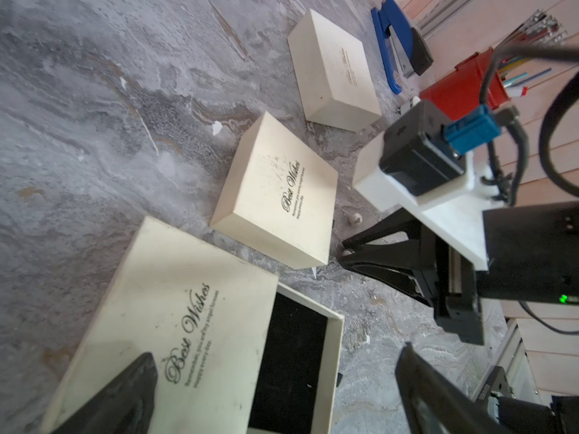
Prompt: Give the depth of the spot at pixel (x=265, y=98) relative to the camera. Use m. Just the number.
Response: 0.221

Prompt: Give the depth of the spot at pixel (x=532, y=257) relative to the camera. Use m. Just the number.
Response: 0.141

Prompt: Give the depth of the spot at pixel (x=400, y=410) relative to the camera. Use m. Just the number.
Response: 0.241

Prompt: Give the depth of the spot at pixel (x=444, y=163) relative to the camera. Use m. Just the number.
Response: 0.110

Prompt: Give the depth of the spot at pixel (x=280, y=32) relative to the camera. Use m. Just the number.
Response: 0.259

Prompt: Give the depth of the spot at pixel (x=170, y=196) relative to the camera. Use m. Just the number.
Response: 0.147

